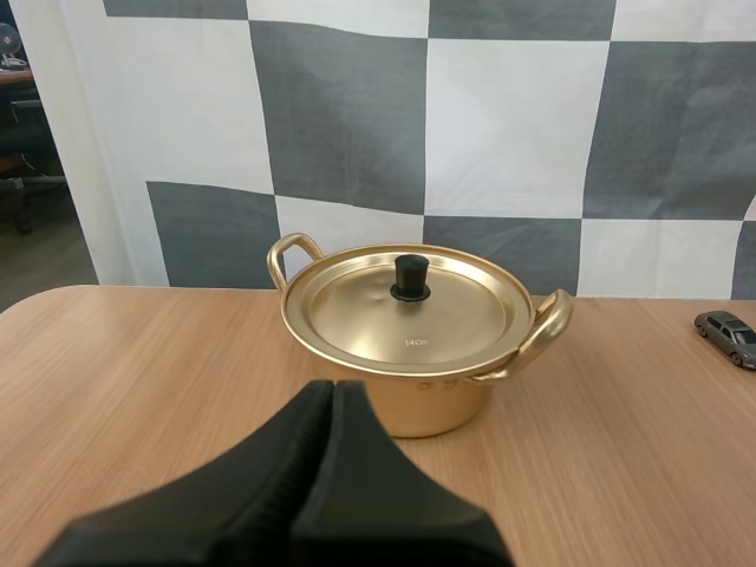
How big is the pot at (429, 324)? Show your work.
True size ≈ 15.3 cm
Opposite edges: (289, 329), (542, 353)
Size in pixels = √((542 − 289)² + (353 − 329)²) = 254 px
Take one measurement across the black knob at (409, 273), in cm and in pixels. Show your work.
True size ≈ 3.2 cm
Opposite edges: (409, 254), (409, 300)
Size in pixels = 300 − 254 = 46 px
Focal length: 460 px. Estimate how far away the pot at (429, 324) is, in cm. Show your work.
Depth = focal length × true size ÷ size in pixels = 460 × 15.3 ÷ 254 = 27.7 cm
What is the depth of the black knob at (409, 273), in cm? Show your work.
Depth = focal length × true size ÷ size in pixels = 460 × 3.2 ÷ 46 = 32.0 cm
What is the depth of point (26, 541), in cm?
24.0
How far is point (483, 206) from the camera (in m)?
0.448
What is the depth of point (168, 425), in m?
0.311
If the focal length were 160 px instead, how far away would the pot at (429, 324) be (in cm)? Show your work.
Depth = focal length × true size ÷ size in pixels = 160 × 15.3 ÷ 254 = 9.6 cm
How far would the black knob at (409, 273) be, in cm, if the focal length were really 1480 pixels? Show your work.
Depth = focal length × true size ÷ size in pixels = 1480 × 3.2 ÷ 46 = 103.0 cm
